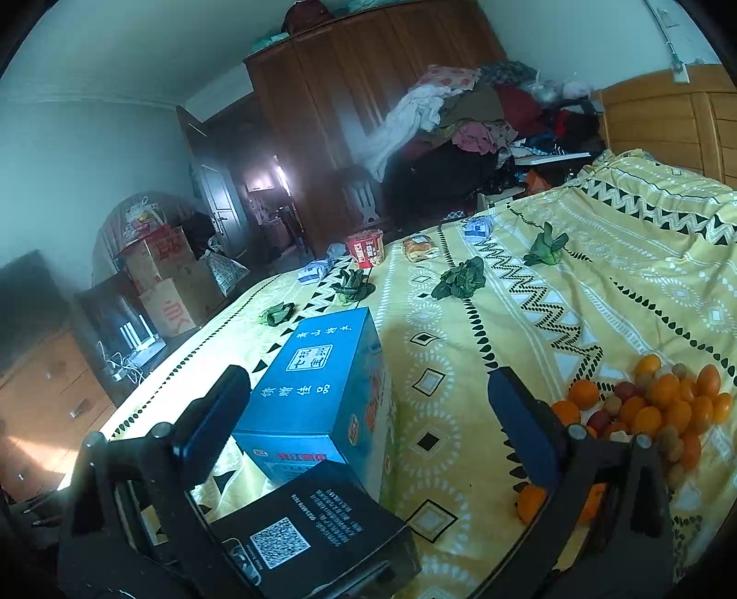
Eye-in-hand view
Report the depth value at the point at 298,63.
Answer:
156.2 cm
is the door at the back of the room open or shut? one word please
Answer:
open
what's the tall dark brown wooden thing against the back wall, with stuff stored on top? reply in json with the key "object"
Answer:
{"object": "wardrobe"}
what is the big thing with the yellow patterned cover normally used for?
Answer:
sleeping on
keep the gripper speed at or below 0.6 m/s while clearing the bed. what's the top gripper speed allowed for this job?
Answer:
the gripper can go no faster than 0.6 m/s.
